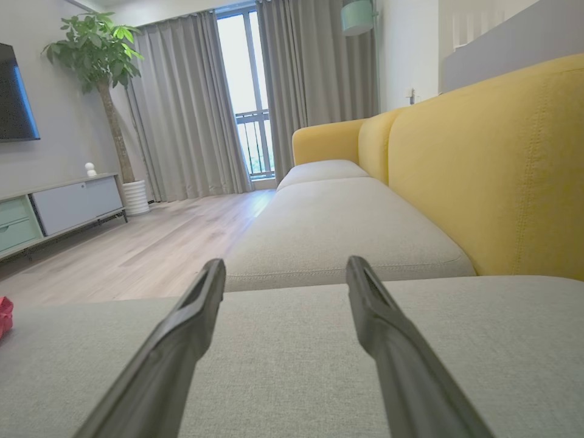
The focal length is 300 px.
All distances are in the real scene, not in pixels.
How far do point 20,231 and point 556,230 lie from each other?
265.5cm

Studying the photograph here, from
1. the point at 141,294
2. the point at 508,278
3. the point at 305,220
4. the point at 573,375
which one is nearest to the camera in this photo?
the point at 573,375

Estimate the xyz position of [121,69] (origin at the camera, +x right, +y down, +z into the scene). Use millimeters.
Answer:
(-1626, -1434, 2889)

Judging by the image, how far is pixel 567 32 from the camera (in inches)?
30.64

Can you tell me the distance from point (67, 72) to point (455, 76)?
3334 millimetres

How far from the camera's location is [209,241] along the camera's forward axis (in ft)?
6.666

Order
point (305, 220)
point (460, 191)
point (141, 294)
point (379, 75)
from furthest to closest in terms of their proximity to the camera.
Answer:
point (379, 75) > point (141, 294) > point (305, 220) > point (460, 191)

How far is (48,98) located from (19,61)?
0.338 metres

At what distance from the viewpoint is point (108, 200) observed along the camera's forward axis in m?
2.716

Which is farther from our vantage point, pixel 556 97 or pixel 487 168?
pixel 487 168

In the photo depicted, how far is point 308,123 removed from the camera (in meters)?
3.608

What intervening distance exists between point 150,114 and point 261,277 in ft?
12.510

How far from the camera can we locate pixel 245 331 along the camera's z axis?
351mm

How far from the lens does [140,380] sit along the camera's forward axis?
0.208 feet

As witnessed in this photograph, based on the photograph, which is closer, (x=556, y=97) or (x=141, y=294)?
(x=556, y=97)

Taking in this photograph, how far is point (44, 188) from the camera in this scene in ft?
6.854

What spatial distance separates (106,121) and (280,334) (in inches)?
150.51

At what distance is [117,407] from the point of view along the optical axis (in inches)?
2.30

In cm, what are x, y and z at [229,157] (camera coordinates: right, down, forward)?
(-78.4, -76.2, 380.9)

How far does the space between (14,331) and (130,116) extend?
3.947m

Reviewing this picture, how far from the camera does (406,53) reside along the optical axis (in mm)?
2230

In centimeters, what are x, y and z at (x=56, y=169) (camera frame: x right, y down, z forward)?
(-211.7, -45.0, 263.0)

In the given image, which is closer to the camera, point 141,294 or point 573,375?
point 573,375
